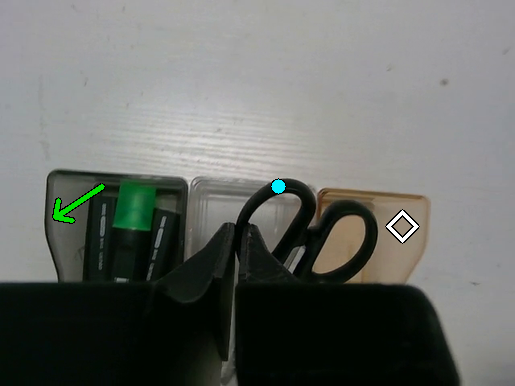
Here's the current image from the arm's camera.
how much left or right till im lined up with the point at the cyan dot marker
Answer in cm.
right: 1.7 cm
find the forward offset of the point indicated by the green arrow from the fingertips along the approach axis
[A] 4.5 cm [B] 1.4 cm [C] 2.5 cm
C
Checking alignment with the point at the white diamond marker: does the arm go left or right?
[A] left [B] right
B
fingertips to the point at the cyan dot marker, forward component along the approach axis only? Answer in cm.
0.9 cm
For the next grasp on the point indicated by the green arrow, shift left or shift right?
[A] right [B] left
B
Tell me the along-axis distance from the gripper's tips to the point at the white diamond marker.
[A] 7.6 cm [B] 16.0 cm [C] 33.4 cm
A
